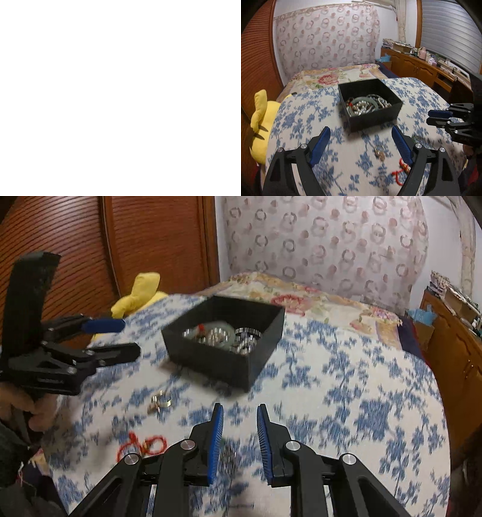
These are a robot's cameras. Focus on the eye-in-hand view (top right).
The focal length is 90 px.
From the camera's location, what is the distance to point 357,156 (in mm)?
158

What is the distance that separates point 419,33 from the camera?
123.6 centimetres

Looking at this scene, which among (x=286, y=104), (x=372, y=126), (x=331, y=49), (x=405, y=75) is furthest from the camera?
(x=331, y=49)

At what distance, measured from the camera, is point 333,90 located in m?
0.329

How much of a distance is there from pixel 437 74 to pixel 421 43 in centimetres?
96.4

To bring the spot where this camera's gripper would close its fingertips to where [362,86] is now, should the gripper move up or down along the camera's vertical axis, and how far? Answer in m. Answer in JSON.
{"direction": "up", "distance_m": 0.084}

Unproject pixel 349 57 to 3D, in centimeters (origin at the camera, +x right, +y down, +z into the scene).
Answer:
(-25.8, -102.5, 190.7)

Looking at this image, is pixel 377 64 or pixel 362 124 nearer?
pixel 362 124

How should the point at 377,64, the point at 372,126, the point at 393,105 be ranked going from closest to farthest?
the point at 393,105, the point at 372,126, the point at 377,64

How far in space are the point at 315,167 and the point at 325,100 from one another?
0.682 ft

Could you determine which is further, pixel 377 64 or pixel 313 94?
pixel 377 64

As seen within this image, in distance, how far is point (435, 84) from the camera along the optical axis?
1.061 meters

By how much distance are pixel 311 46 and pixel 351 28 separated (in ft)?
3.001

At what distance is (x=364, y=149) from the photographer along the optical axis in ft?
0.557

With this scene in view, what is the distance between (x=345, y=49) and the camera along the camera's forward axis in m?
1.768

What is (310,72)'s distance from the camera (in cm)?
112.7

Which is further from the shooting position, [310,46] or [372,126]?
[310,46]

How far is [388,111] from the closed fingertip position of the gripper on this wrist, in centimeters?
8.8

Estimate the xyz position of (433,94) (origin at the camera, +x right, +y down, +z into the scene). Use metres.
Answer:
(0.339, -0.038, 0.340)

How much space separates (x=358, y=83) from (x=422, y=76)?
54.75 inches

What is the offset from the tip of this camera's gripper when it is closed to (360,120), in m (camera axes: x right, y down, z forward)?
(0.000, -0.001, 0.049)

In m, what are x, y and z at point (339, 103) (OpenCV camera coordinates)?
(-0.065, 0.002, 0.278)

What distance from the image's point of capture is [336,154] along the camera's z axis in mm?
159

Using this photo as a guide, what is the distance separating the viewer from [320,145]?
7.8 cm

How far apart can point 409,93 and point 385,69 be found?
1043 millimetres

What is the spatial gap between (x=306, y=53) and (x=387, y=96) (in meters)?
1.997

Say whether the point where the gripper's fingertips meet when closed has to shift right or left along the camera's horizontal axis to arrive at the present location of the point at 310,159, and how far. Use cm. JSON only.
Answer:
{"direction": "left", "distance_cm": 4.1}
